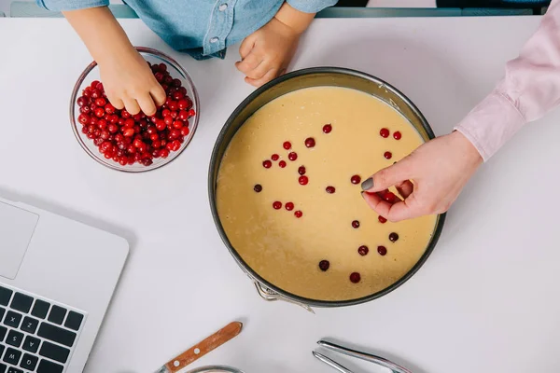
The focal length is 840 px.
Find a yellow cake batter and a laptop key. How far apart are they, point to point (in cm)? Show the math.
Yellow cake batter: pixel (319, 208), depth ≈ 90.8 cm
Laptop key: pixel (56, 334), depth ≈ 90.9 cm
Gap across the image ≈ 31.4 cm
Depth gap = 90.9 - 90.8 = 0.1 cm
Total distance = √(gap across the image² + depth gap²) = √(31.4² + 0.1²) = 31.4 cm
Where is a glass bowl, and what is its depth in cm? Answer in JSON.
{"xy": [95, 75], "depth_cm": 93.9}
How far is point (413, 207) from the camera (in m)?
0.83
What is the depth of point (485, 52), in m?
0.95
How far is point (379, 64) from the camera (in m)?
0.95
